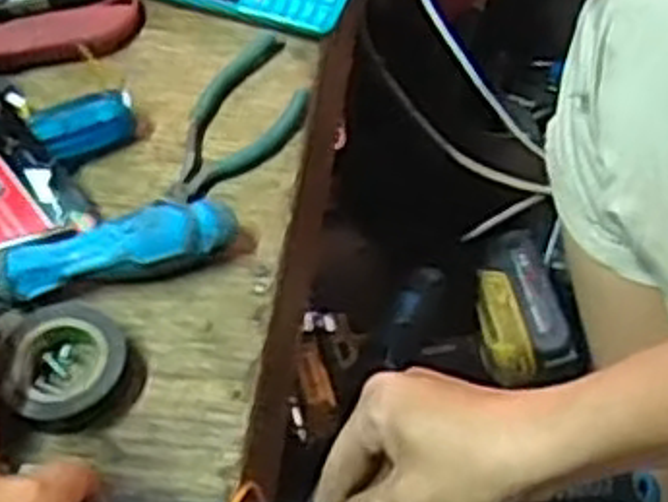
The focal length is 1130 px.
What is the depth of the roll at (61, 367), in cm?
52.9
